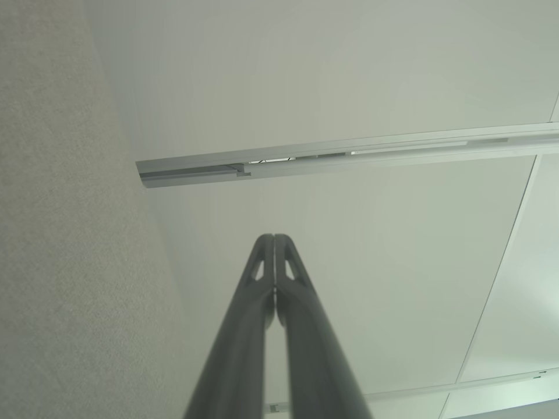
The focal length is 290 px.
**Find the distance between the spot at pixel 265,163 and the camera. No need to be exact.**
0.58 metres

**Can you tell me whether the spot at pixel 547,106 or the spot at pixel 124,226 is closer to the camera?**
the spot at pixel 124,226

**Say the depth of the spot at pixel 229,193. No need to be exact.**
0.59 metres

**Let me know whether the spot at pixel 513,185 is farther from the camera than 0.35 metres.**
yes

